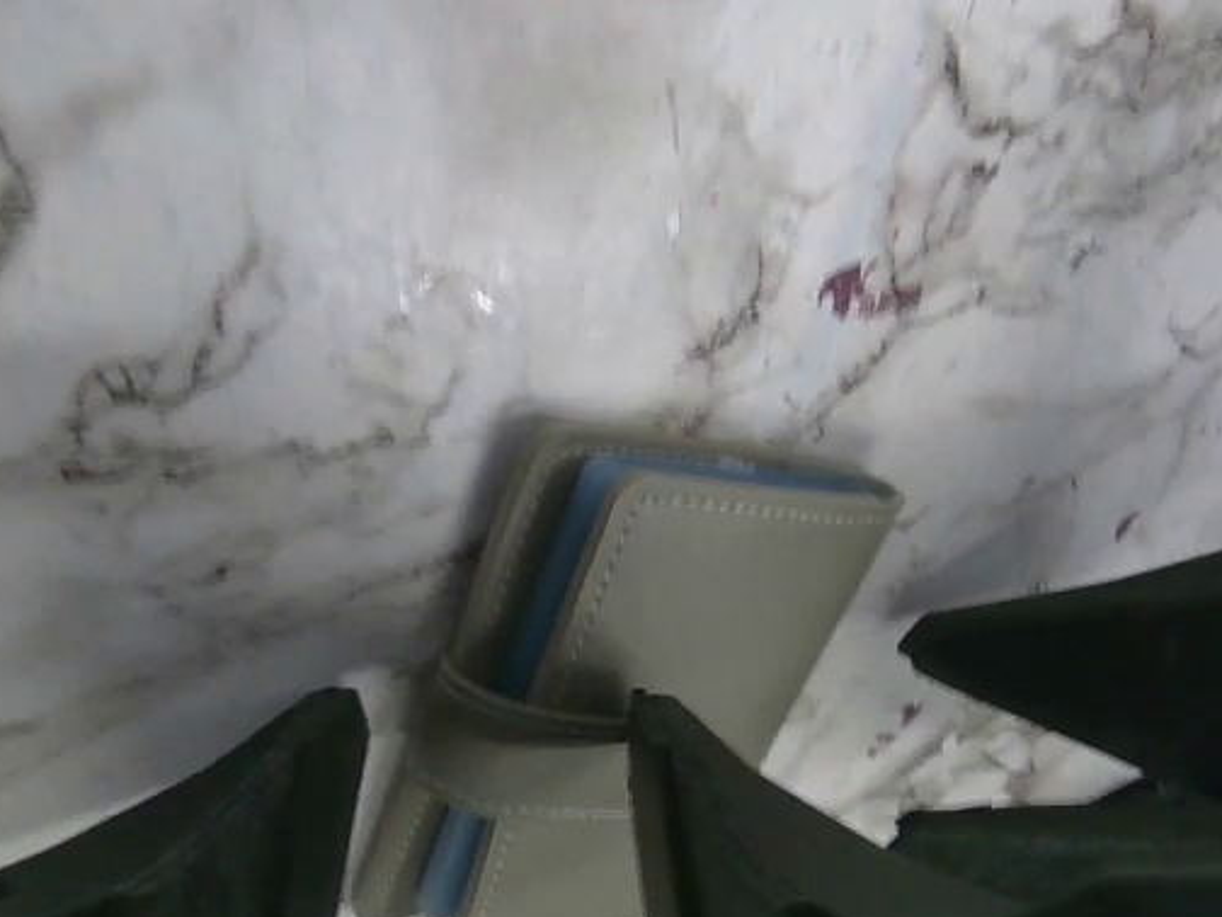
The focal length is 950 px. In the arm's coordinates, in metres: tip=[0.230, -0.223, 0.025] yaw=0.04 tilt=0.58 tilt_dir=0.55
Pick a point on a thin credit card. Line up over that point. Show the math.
Thin credit card: pixel (459, 843)
Spot straight below the gripper: (491, 714)
Error right in the picture ~ -0.006 m
Error up in the picture ~ -0.026 m
Picture right, in the arm's axes = (cos(yaw), sin(yaw)) = (cos(0.04), sin(0.04)) = (0.999, 0.040)
Picture up, in the arm's axes = (-sin(yaw), cos(yaw)) = (-0.040, 0.999)
Move = error right * picture right + error up * picture up = -0.006 * (0.999, 0.040) + (-0.026) * (-0.040, 0.999) = (-0.005, -0.026) m
Target = tip + move = (0.230, -0.223) + (-0.005, -0.026) = (0.225, -0.249) m
Length of the move = sqrt((-0.005)**2 + (-0.026)**2) = 0.026 m
Lined up before moving (within 0.02 m)? 0.026 >= 0.02, so no
